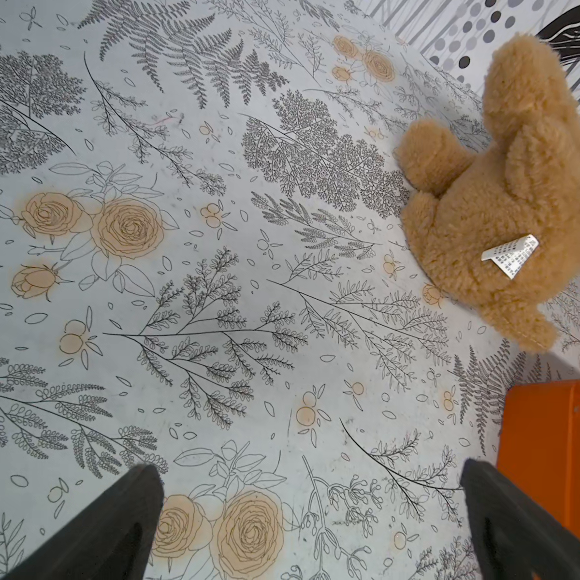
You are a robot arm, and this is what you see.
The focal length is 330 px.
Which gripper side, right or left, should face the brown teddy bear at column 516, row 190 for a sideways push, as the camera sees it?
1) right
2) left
1
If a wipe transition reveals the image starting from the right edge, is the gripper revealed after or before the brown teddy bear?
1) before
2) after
2
